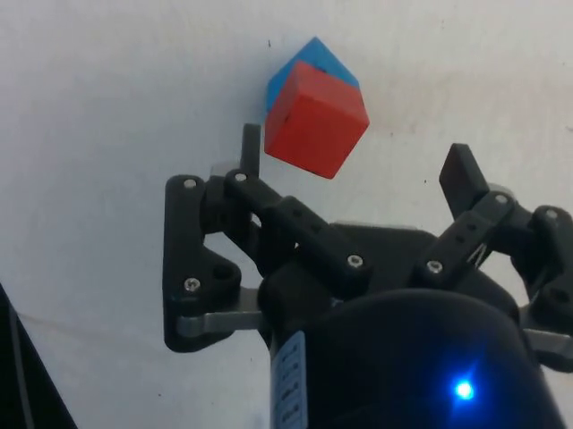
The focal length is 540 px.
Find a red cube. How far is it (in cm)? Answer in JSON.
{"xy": [317, 121], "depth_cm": 33.0}
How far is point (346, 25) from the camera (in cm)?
39.7
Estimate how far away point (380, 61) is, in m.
0.413
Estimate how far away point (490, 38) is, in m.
0.404
